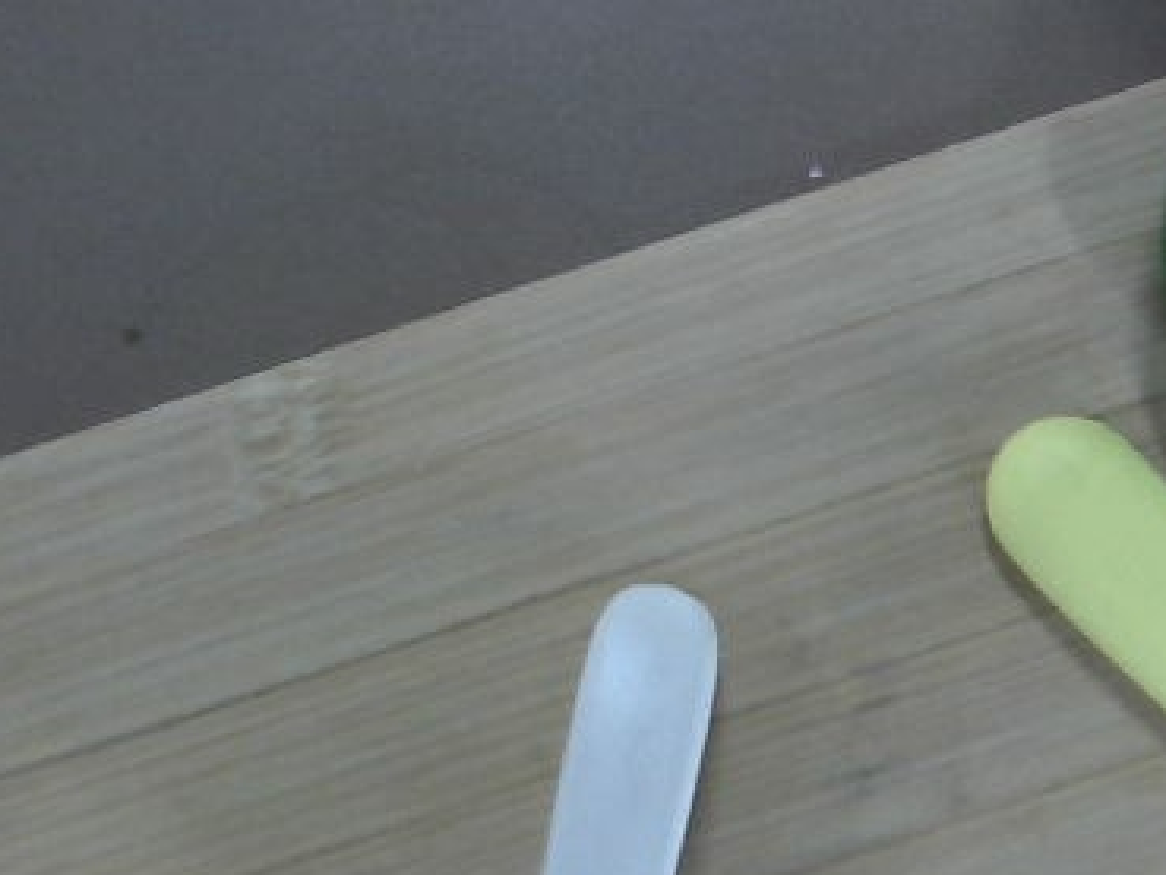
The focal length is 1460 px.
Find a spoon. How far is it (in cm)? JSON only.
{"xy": [649, 671], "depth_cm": 18.8}
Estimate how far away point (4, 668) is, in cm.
19.9
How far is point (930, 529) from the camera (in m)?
0.199
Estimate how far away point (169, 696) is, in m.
0.198
